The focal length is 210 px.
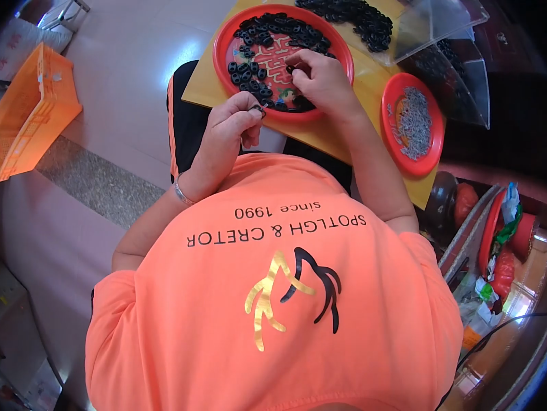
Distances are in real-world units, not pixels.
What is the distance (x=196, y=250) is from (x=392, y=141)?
0.42m

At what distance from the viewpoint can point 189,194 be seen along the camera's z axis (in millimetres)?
242

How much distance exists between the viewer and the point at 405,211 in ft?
0.94

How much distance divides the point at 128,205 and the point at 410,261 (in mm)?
1006

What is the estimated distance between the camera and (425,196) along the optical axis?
0.44m

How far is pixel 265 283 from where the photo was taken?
0.16 meters

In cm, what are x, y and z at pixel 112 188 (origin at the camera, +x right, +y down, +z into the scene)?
(-74.1, -9.1, 75.6)

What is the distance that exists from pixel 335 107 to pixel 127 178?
0.88 metres

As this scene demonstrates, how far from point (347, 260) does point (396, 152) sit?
1.090ft

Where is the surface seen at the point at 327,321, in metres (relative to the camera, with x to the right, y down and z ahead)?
(0.043, 0.087, 0.139)

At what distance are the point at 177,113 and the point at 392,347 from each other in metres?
0.49

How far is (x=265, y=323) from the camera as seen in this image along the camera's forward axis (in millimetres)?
132

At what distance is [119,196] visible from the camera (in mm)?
767

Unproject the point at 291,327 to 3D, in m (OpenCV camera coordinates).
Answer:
(0.013, 0.082, 0.125)

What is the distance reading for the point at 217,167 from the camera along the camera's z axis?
0.23 metres

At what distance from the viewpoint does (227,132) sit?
0.20 meters

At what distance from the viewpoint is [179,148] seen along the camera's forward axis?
15.06 inches
